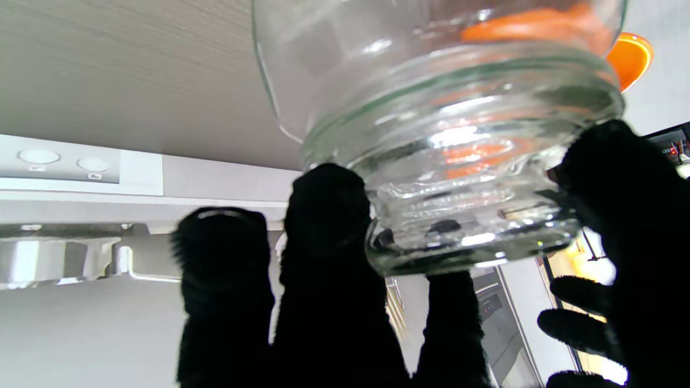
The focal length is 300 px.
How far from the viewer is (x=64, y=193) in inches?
11.58

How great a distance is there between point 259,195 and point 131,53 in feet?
0.819

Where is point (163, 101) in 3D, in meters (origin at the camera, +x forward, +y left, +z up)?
(0.270, 0.174, 0.083)

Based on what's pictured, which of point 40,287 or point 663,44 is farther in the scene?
point 663,44

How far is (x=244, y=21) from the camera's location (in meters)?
0.201

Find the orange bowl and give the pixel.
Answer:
[630,54]

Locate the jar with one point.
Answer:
(442, 134)

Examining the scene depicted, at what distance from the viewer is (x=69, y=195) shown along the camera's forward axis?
0.970 feet

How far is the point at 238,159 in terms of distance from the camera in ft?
1.387

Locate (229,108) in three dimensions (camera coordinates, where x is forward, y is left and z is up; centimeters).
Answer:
(29.7, 12.4, 8.4)

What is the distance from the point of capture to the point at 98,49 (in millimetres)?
203

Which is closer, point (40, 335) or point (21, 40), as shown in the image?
point (21, 40)

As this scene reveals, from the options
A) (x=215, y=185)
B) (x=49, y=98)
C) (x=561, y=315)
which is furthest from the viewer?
(x=215, y=185)

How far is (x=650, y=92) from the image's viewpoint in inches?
15.78

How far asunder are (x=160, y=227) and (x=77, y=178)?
0.094 metres

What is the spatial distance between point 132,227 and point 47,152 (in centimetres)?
11.1

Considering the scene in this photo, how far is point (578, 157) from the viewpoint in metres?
0.069

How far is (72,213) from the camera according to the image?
290 mm

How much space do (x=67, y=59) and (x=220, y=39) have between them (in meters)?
0.110
